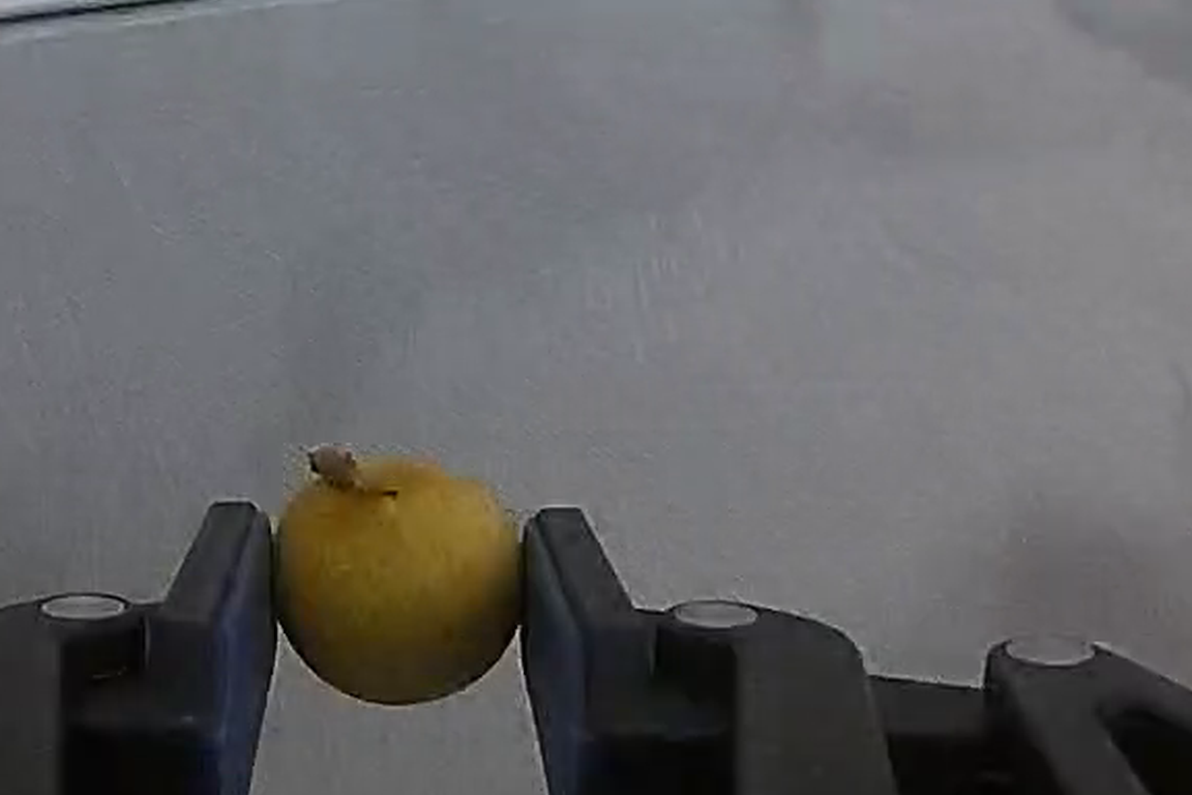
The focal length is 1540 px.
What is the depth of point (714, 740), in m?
0.096
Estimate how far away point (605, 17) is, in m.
0.363
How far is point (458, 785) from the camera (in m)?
0.255
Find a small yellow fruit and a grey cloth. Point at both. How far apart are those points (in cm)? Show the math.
Small yellow fruit: pixel (398, 557), depth ≈ 13.2 cm
Grey cloth: pixel (1075, 249), depth ≈ 33.4 cm
Gap in the image plane ≈ 15.6 cm
Depth gap = 33.4 - 13.2 = 20.2 cm
Total distance = √(gap in the image plane² + depth gap²) = √(15.6² + 20.2²) = 25.5 cm
